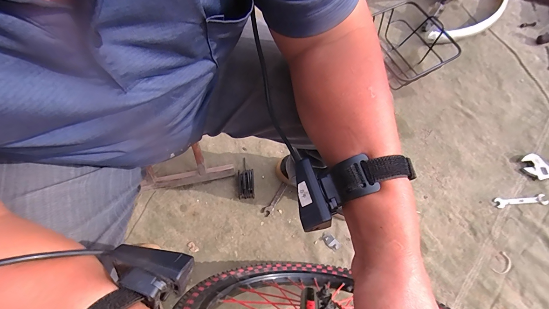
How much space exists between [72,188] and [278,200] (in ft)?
1.71

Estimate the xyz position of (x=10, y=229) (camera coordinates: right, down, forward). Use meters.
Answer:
(-0.223, 0.063, 0.225)

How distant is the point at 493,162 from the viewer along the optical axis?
0.80 meters

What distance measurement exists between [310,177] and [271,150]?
55.6 cm

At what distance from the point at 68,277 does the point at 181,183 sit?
1.830ft

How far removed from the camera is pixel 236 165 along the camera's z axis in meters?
0.80

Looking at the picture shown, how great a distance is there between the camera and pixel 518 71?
90.3cm

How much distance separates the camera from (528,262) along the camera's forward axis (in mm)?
701

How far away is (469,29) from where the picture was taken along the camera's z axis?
93.7cm

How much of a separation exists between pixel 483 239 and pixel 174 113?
84.1 cm

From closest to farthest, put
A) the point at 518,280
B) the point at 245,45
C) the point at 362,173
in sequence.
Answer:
the point at 362,173
the point at 245,45
the point at 518,280

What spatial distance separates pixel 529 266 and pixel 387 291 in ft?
2.58

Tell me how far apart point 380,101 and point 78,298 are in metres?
0.30

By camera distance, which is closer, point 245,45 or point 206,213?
point 245,45

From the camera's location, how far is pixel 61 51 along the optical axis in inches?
6.94

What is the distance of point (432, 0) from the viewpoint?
103.4cm

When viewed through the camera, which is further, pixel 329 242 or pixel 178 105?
pixel 329 242

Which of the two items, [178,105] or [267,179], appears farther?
[267,179]

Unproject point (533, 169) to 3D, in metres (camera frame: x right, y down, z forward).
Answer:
(0.746, 0.042, 0.767)

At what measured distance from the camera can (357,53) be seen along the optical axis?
0.810ft

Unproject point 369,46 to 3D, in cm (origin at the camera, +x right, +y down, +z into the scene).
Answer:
(8.9, -10.1, 25.0)

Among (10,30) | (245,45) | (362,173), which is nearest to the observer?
(10,30)

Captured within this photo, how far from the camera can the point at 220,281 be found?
1.794 ft
